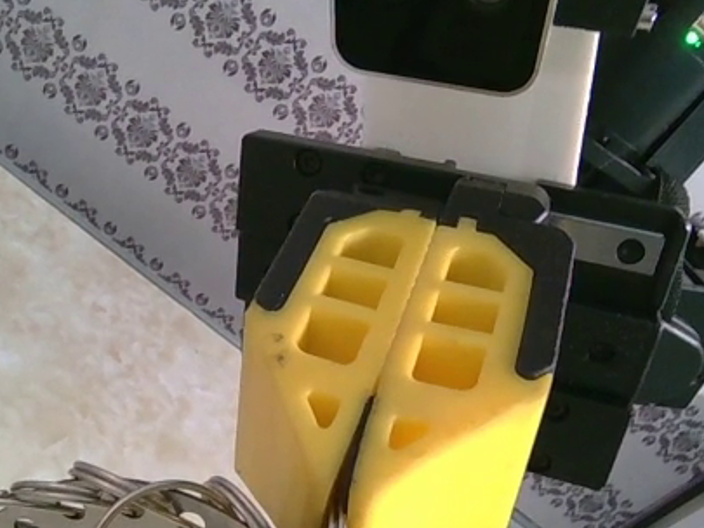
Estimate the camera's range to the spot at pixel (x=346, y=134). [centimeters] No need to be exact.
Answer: I'd say 65 centimeters.
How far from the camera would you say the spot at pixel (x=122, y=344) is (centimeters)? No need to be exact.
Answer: 54 centimeters, roughly.
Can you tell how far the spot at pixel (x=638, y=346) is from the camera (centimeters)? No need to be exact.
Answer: The camera is 15 centimeters from the spot at pixel (x=638, y=346).
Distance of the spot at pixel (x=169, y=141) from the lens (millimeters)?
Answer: 667 millimeters, roughly.
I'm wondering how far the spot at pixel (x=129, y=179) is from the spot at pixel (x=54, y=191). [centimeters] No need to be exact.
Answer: Approximately 8 centimeters.
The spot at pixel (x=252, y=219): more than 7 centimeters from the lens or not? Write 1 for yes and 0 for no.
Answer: 1
